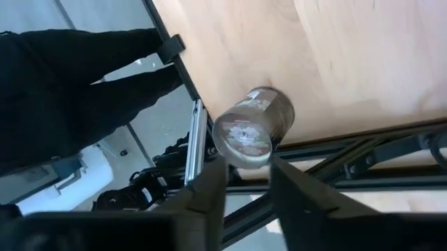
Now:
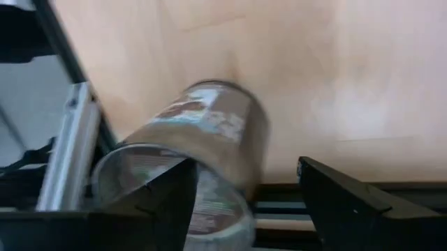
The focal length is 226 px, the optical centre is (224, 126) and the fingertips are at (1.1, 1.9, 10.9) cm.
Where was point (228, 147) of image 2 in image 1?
[259, 111]
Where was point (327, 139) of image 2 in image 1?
[327, 108]
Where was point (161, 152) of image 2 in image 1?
[234, 120]
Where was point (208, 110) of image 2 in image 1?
[253, 99]
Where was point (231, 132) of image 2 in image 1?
[261, 106]
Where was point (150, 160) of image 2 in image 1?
[230, 124]
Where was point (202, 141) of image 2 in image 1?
[248, 110]
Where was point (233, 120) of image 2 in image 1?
[264, 102]
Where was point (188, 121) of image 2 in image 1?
[244, 104]
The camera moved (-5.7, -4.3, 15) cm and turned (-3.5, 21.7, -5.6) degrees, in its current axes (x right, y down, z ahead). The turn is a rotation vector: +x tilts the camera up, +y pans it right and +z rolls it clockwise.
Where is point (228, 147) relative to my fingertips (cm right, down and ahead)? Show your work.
Same point in image 1: (259, 111)
Lens distortion: small
With the camera's turn undone = (259, 111) rotated by (3.5, -21.7, 5.6) degrees = (174, 96)
Parallax in x = 174 - 228 = -54 px
Pixels from centre = 174 - 224 = -50 px
Depth = (focal length × move right - pixels from centre × move ahead) / parallax = (226 × (-5.7) - (-50) × 15) / (-54) = (-1288.2 - (-750)) / (-54) = -538.2 / (-54) = 10.0 cm
Right of the camera = (x - centre x) × depth / focal length = (228 - 224) × 10.0 / 226 = 0.2 cm
Down from the camera = (y - centre y) × depth / focal length = (147 - 126) × 10.0 / 226 = 0.9 cm
Offset = (right, down, depth) - fingertips = (0.2, 0.9, 10.0) - (1.1, 1.9, 10.9) = (-0.9, -1.0, -0.9) cm
Is that point where the fingertips would close? maybe
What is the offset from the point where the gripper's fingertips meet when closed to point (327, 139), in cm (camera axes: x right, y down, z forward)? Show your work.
Same point in image 1: (327, 108)
Lens distortion: small
With the camera's turn undone = (327, 108) rotated by (3.5, -21.7, 5.6) degrees = (237, 101)
Parallax in x = 237 - 327 = -90 px
Pixels from centre = 237 - 224 = 13 px
Depth = (focal length × move right - pixels from centre × move ahead) / parallax = (226 × (-5.7) - 13 × 15) / (-90) = (-1288.2 - 195) / (-90) = -1483.2 / (-90) = 16.5 cm
Right of the camera = (x - centre x) × depth / focal length = (327 - 224) × 16.5 / 226 = 7.5 cm
Down from the camera = (y - centre y) × depth / focal length = (139 - 126) × 16.5 / 226 = 0.9 cm
Offset = (right, down, depth) - fingertips = (7.5, 0.9, 16.5) - (1.1, 1.9, 10.9) = (6.4, -1.0, 5.6) cm
Is that point where the fingertips would close? no
